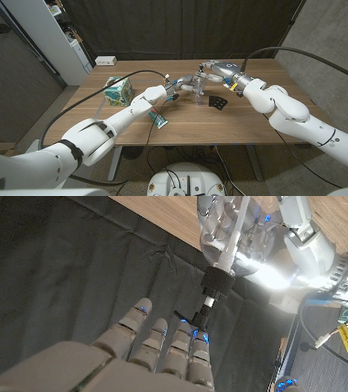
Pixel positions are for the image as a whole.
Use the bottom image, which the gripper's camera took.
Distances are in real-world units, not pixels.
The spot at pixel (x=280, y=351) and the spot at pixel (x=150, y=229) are 84 centimeters apart.
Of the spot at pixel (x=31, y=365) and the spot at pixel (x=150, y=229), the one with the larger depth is the spot at pixel (x=150, y=229).
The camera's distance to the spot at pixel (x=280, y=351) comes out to 100 centimeters.
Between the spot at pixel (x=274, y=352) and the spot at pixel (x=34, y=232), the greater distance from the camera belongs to the spot at pixel (x=274, y=352).
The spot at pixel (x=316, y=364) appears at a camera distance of 180 centimeters.
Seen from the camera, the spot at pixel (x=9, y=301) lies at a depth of 51 centimeters.
